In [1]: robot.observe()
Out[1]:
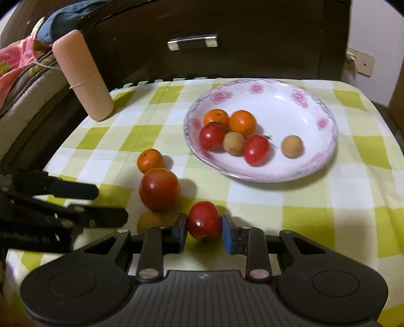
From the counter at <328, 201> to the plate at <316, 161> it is 0.045 meters.
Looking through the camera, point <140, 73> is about 0.363 meters away.
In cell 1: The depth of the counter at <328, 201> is 0.160 meters.
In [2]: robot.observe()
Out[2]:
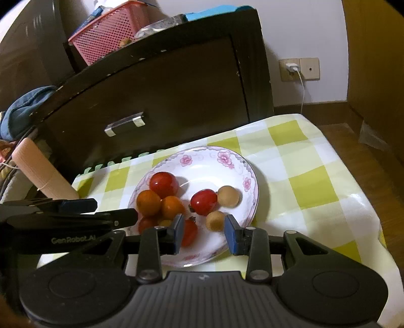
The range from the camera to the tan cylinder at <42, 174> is 0.263 meters.
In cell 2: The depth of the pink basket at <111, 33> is 0.372 meters.
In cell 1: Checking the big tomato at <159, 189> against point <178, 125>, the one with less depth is the big tomato at <159, 189>.
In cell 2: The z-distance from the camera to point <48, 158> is 0.393 meters.
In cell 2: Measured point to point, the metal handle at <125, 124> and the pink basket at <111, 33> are 0.337 meters apart.
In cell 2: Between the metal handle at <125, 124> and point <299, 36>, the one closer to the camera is the metal handle at <125, 124>.
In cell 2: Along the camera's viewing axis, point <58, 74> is 0.457 meters out.
